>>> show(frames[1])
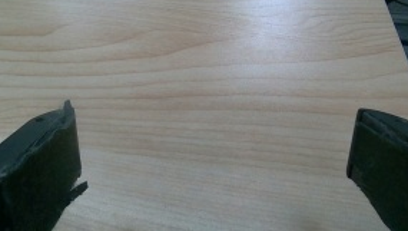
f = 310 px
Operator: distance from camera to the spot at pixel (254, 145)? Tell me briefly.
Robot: Close to 13.8 centimeters.
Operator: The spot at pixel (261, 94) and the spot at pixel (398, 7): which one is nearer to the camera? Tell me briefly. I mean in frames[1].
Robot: The spot at pixel (261, 94) is nearer.
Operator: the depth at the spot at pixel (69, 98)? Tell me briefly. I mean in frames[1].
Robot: I'd say 15.5 centimeters.
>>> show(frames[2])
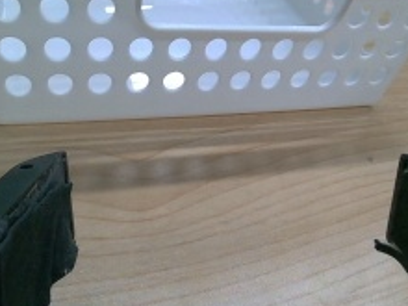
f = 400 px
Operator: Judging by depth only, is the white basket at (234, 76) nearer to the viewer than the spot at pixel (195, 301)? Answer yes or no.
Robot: No
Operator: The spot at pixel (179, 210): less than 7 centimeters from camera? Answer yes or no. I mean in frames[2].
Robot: No
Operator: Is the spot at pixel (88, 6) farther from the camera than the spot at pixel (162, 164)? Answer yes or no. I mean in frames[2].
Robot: No
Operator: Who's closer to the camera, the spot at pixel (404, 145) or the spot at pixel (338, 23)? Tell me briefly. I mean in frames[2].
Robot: That would be the spot at pixel (338, 23).
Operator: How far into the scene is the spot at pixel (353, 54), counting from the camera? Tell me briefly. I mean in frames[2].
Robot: Approximately 18.7 centimeters.
